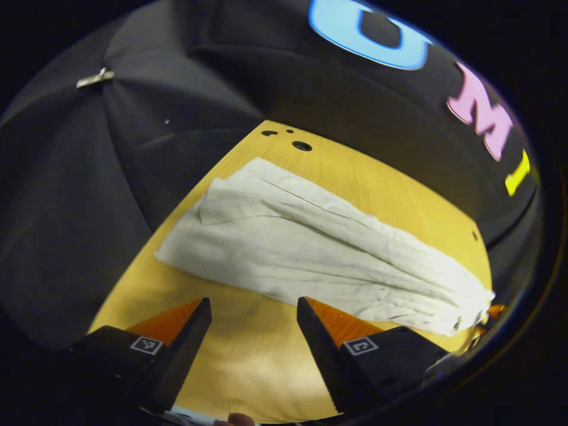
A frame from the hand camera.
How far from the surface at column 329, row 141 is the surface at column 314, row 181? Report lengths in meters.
About 0.290 meters.
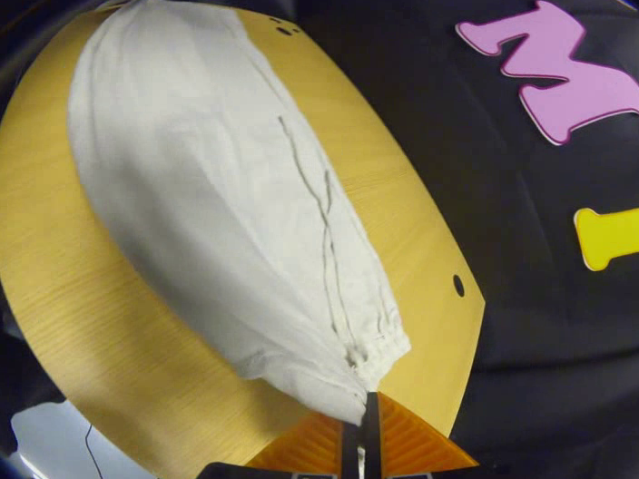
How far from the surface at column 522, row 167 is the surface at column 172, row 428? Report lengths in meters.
About 0.615 meters.
